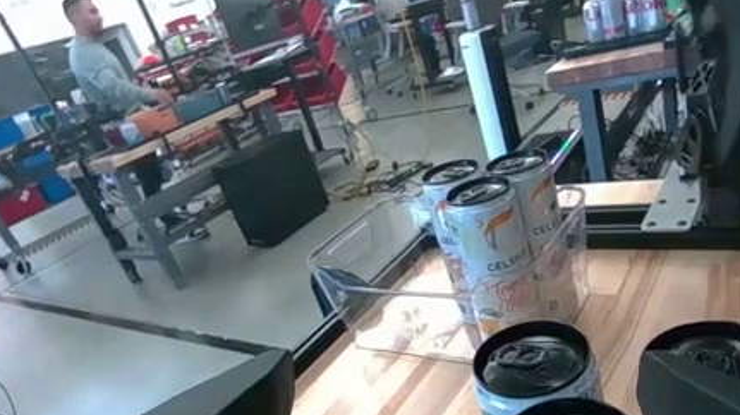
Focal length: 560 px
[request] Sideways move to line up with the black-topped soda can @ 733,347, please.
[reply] Right 4.5 in.
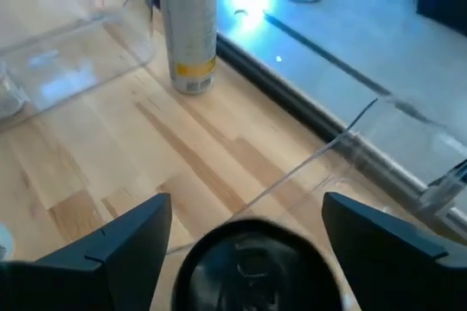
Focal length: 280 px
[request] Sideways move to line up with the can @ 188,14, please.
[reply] Left 1.8 in.
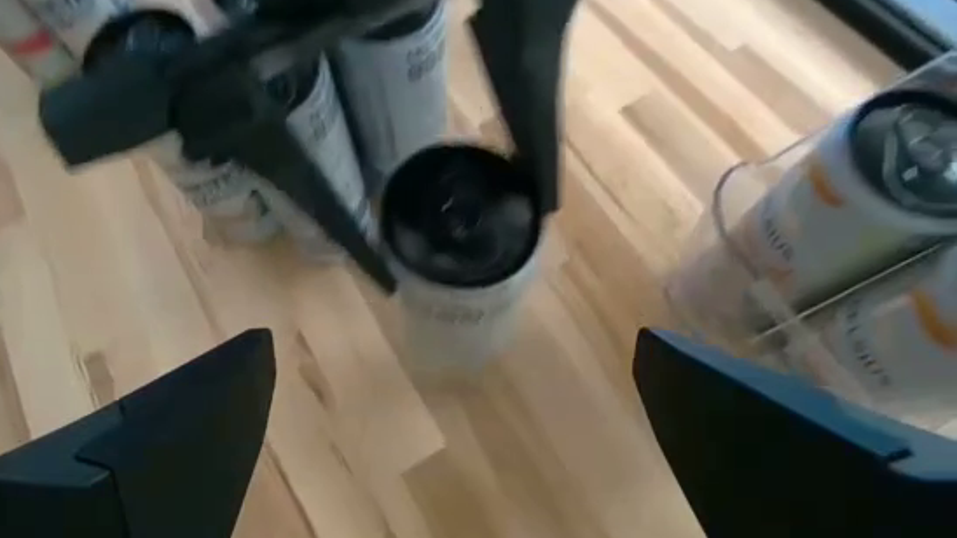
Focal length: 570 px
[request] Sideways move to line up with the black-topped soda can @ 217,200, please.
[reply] Left 4.8 in.
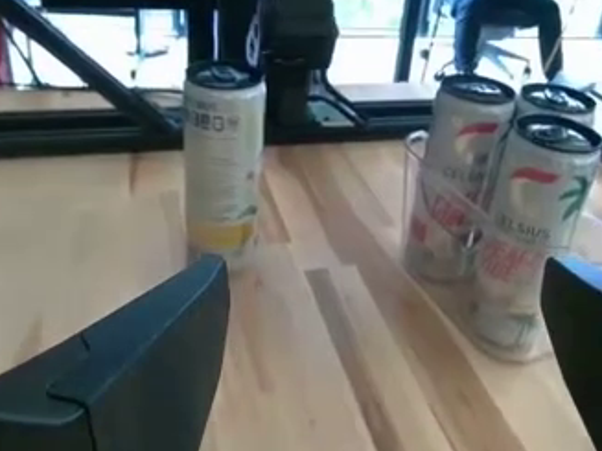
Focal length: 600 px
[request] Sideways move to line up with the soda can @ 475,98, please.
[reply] Right 3.3 in.
